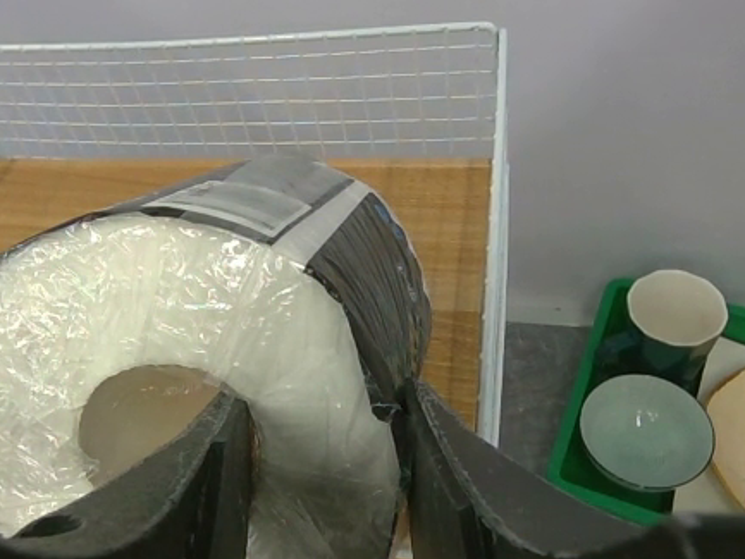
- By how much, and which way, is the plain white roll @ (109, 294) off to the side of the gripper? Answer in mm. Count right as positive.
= -41
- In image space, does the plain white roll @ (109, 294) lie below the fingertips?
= no
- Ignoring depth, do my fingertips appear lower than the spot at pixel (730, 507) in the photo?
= no
